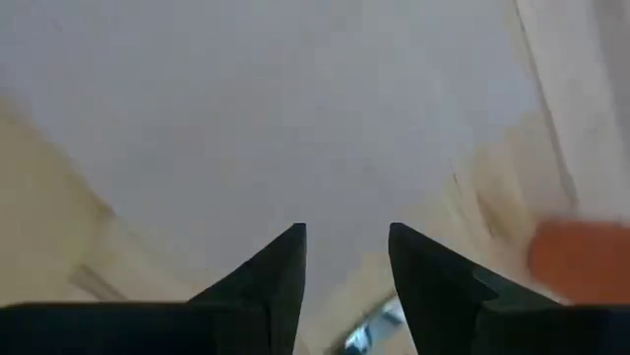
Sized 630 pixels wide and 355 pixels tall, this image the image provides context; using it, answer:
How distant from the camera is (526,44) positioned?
204mm

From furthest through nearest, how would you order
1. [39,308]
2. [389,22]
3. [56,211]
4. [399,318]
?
[399,318]
[389,22]
[56,211]
[39,308]

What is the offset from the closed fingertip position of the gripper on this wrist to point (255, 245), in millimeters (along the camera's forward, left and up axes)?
(62, 44, -16)

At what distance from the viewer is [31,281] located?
5.61 inches

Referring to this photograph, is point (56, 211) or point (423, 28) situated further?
point (423, 28)

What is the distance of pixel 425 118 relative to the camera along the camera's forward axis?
0.190m

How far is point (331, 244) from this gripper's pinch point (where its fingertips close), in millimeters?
77

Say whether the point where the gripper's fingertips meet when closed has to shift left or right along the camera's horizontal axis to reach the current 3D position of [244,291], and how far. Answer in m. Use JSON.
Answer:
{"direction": "left", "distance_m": 0.024}

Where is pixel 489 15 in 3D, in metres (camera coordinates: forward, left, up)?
(0.193, -0.106, 0.101)

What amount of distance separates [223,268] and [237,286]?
0.113 m

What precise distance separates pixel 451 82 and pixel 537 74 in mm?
69

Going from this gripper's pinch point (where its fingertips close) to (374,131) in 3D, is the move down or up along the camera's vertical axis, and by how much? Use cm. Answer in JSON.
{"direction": "up", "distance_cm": 4.6}

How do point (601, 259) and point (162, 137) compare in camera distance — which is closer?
point (162, 137)

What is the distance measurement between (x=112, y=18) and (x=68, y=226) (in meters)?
0.095

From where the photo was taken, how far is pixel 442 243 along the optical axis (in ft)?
0.676

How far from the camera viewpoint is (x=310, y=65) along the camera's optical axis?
0.166 meters

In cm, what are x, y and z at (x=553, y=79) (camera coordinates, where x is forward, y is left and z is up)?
(21.4, -16.1, 6.8)

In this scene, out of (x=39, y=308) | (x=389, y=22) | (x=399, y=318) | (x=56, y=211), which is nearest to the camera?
(x=39, y=308)

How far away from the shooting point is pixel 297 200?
17.5 cm

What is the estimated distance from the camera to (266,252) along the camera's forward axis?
7.9 cm

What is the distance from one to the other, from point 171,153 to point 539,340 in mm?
153

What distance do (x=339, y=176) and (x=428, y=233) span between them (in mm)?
72

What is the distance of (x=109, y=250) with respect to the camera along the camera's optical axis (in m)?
0.150

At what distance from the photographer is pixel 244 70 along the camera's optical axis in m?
0.157

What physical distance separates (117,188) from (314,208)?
0.319 ft

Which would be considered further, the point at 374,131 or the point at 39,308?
the point at 374,131

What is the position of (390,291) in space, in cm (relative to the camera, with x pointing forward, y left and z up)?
(20.0, -4.6, -7.0)
